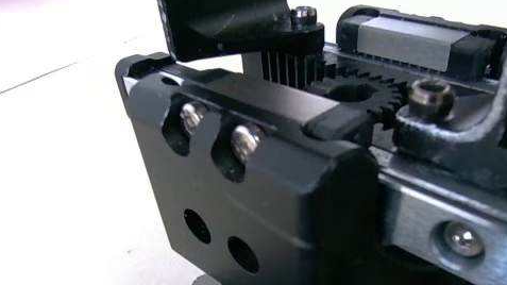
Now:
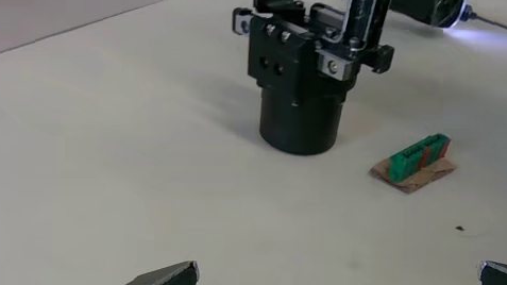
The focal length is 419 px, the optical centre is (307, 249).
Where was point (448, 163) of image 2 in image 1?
out of view
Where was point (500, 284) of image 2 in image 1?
on the gripper
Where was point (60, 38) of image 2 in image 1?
out of view
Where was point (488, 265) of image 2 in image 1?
on the gripper
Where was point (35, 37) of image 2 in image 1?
out of view
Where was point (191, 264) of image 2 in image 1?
on the gripper
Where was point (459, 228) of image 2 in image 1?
out of view
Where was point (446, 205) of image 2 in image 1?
out of view
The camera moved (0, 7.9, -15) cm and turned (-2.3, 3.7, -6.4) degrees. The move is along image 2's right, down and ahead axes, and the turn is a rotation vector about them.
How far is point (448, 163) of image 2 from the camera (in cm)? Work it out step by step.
Match in image 1: out of view, so can't triangulate
Estimated depth ~ 25.8 cm
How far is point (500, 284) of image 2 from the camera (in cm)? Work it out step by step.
Match in image 1: it moves with the camera, so can't triangulate
Estimated depth ~ 9.4 cm
